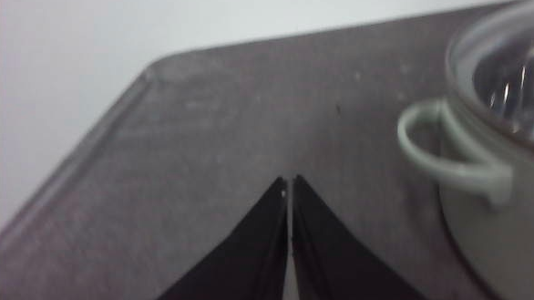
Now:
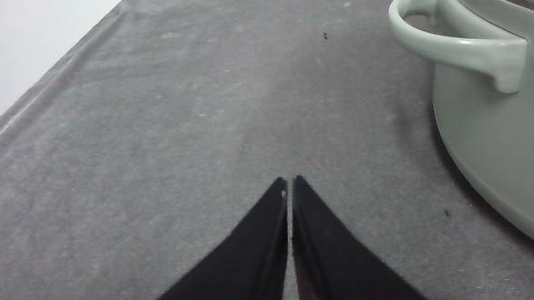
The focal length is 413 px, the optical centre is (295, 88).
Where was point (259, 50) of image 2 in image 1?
[277, 122]
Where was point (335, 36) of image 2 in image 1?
[348, 110]
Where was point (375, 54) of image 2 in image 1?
[385, 130]
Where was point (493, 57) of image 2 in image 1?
[485, 182]
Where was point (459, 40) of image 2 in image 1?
[457, 168]
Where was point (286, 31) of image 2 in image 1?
[302, 103]
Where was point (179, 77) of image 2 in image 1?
[204, 148]
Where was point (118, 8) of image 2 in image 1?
[144, 75]
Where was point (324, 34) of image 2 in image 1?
[338, 106]
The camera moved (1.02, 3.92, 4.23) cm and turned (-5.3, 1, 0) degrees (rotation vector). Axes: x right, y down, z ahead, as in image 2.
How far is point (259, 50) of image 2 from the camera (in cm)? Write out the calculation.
In image 1: (277, 122)
Lens distortion: small
With the camera's turn undone = (277, 122) rotated by (5.3, -1, 0) degrees = (270, 84)
Disparity in y = 84 - 50 = 34 px
Pixels from centre = 84 - 88 = -4 px
Depth = (focal length * move down - pixels from centre * move ahead) / disparity = (413 * 3.92 - (-4) * 4.23) / 34 = (1618.96 - (-16.92)) / 34 = 1635.88 / 34 = 48.1 cm
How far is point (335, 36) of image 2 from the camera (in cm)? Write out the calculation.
In image 1: (348, 110)
Lens distortion: small
With the camera's turn undone = (348, 110) rotated by (5.3, -1, 0) degrees = (341, 72)
Disparity in y = 72 - 36 = 36 px
Pixels from centre = 72 - 88 = -16 px
Depth = (focal length * move down - pixels from centre * move ahead) / disparity = (413 * 3.92 - (-16) * 4.23) / 36 = (1618.96 - (-67.68)) / 36 = 1686.64 / 36 = 46.9 cm
